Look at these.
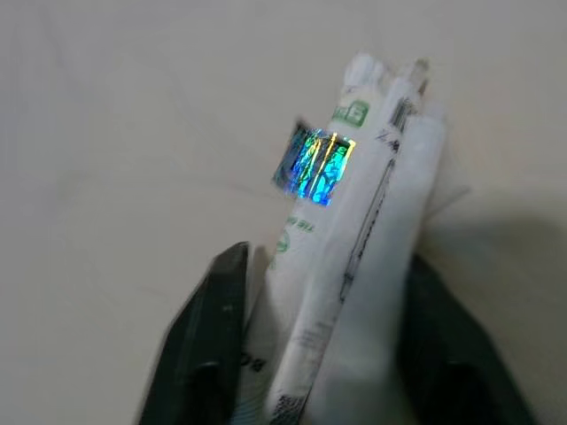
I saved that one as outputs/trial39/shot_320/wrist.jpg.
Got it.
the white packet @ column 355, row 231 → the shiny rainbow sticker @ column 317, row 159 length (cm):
2.2
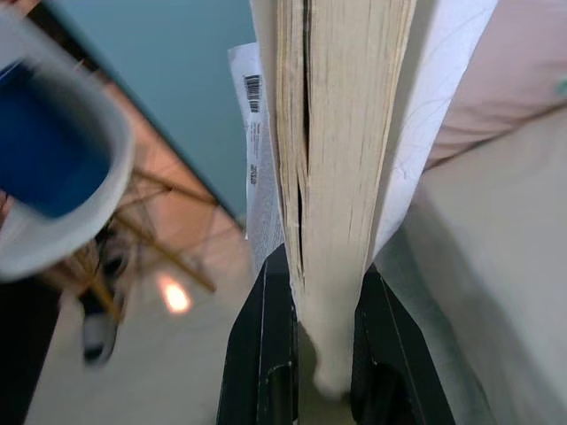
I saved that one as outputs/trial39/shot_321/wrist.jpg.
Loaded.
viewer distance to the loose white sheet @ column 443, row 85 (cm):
6.3
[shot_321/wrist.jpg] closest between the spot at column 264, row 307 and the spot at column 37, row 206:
spot at column 264, row 307
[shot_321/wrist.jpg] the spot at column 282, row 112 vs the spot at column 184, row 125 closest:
spot at column 282, row 112
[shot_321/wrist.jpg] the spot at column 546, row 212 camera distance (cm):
38.6
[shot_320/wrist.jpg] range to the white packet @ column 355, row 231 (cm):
8.8
